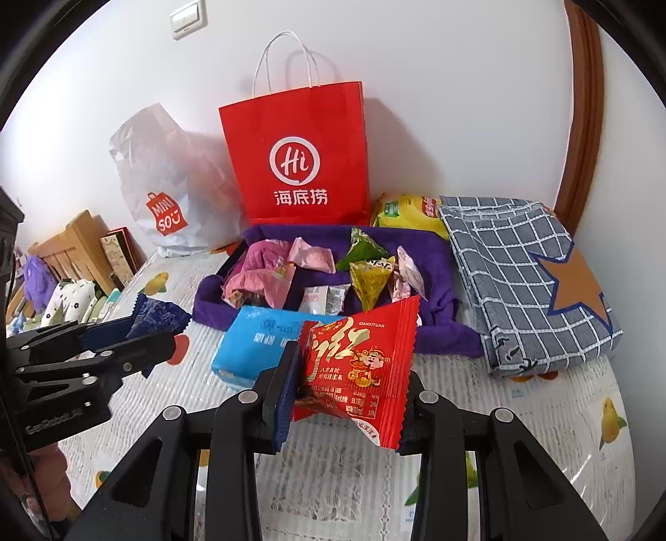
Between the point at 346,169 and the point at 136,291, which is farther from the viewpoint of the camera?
the point at 136,291

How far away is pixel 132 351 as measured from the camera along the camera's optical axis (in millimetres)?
99

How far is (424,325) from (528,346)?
130 millimetres

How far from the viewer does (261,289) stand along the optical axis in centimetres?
27.5

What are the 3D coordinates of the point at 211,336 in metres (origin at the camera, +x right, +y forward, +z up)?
(-0.174, 0.319, -0.072)

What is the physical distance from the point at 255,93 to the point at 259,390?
511 mm

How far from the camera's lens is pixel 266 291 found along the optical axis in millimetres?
275

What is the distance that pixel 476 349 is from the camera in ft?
0.857

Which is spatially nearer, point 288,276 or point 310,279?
point 288,276

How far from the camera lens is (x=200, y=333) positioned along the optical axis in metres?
0.323

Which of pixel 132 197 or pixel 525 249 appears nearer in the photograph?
pixel 525 249

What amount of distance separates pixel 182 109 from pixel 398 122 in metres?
0.460

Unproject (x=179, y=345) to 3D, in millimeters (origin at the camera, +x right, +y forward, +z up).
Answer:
(-227, 309, -88)

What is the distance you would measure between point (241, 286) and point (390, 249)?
24.5cm

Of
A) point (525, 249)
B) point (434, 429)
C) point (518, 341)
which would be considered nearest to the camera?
point (434, 429)

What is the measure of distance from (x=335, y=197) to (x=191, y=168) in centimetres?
26.7

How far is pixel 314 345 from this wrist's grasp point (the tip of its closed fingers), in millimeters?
27

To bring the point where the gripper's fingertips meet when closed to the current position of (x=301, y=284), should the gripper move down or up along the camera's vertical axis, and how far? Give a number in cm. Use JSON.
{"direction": "up", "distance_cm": 3.5}

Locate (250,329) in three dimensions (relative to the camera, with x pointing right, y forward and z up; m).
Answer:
(-0.088, 0.246, -0.046)

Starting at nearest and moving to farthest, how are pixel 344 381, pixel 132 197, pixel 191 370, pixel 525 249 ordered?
pixel 344 381 → pixel 191 370 → pixel 525 249 → pixel 132 197

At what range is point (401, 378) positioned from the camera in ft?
0.251

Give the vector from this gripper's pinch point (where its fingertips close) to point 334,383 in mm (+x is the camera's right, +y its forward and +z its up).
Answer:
(-2, -40, 0)

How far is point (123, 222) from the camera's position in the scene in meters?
0.631

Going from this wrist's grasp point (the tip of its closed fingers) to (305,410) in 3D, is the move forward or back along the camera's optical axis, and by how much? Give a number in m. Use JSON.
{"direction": "back", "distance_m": 0.025}

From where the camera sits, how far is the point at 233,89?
364 mm

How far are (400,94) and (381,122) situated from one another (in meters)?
0.068

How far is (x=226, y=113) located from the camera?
1.026 feet
